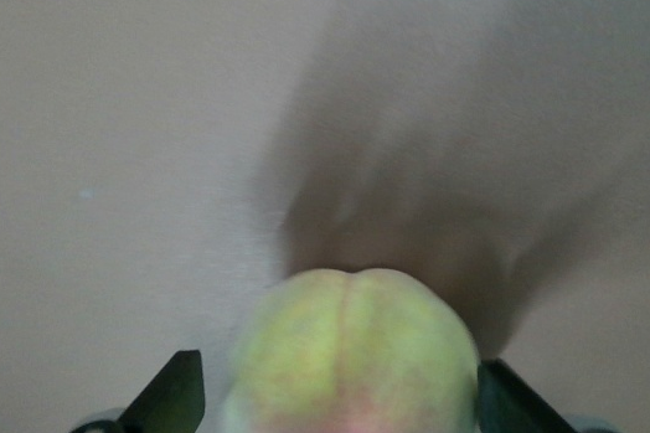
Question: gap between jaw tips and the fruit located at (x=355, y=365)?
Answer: Distance from the claw tips to the fruit located at (x=355, y=365) is estimated at 3.9cm.

